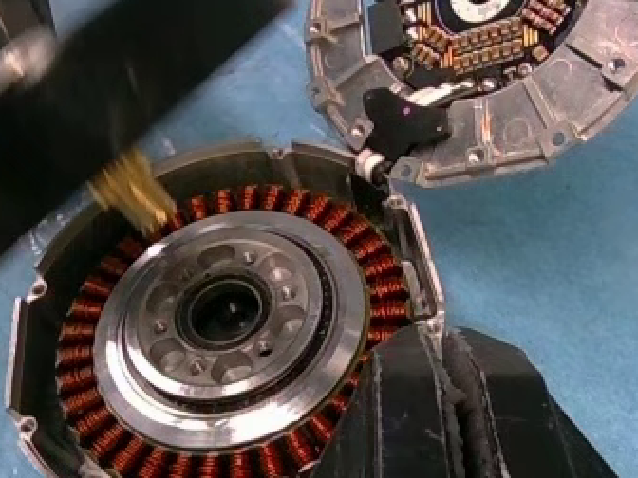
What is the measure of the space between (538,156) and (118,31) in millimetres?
89

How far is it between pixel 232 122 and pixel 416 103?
0.08 meters

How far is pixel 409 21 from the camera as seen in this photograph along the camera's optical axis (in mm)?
182

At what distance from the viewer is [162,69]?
0.10 metres

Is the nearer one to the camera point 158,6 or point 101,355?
point 158,6

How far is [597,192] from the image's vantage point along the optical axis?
195 millimetres

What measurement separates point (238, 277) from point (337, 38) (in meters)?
0.07

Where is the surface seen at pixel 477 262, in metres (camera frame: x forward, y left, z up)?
(0.187, -0.040, -0.006)

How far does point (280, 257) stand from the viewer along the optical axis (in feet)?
0.54

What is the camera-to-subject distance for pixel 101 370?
0.517ft

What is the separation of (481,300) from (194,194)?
0.245 ft

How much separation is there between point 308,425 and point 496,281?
0.216 ft

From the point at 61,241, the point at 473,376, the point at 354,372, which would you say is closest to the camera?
the point at 473,376

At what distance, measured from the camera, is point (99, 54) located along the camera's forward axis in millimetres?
93

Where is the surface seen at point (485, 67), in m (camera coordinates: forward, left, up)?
(0.166, -0.037, 0.038)

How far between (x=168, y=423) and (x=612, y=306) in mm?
104

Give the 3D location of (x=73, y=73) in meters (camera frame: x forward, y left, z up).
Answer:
(0.092, 0.029, 0.020)

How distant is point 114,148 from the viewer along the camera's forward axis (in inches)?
3.74

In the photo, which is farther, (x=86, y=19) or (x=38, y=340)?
(x=38, y=340)

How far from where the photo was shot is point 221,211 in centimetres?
18.1

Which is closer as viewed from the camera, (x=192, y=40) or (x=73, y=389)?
(x=192, y=40)

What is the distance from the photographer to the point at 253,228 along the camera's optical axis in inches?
6.76

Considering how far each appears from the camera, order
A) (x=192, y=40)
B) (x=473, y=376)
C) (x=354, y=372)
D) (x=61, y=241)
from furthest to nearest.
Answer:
(x=61, y=241)
(x=354, y=372)
(x=192, y=40)
(x=473, y=376)
